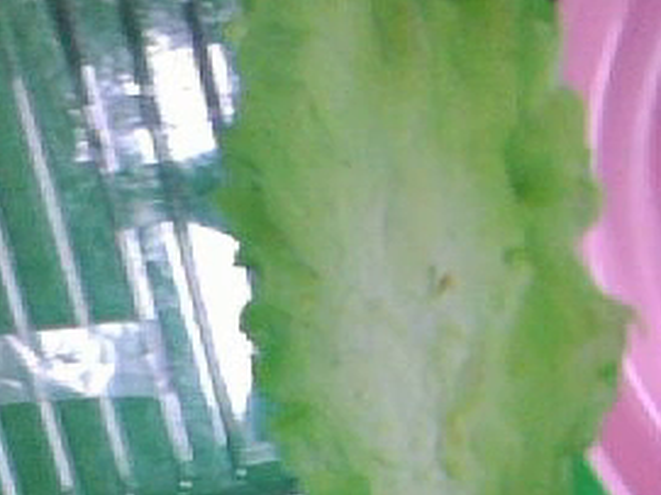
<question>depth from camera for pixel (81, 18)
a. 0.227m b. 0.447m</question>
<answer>a</answer>
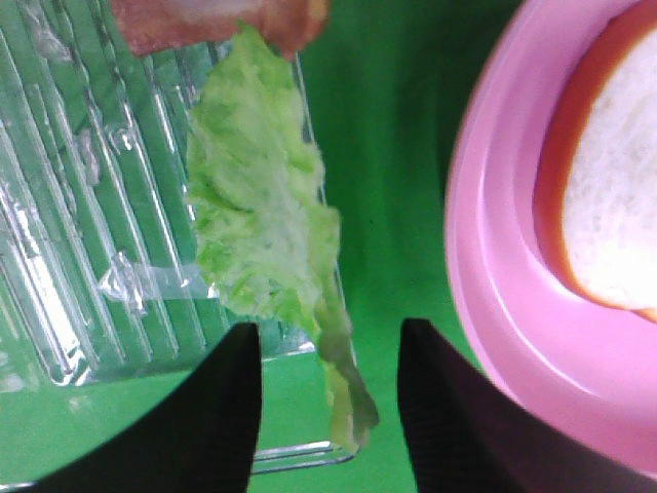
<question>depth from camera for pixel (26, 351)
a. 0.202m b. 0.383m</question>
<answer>a</answer>
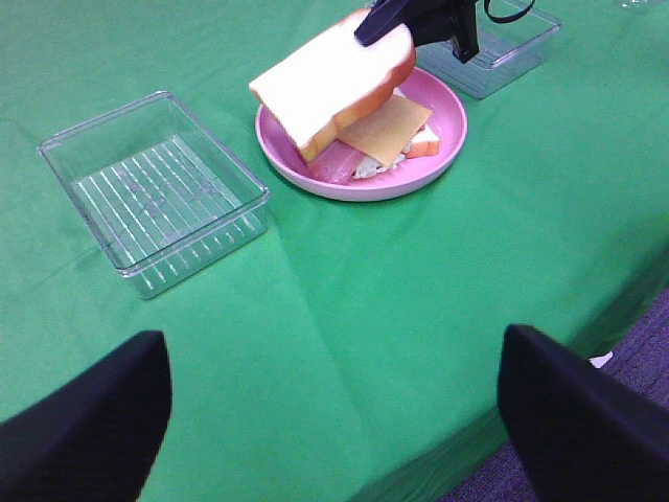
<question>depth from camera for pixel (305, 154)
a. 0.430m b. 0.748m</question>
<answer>a</answer>
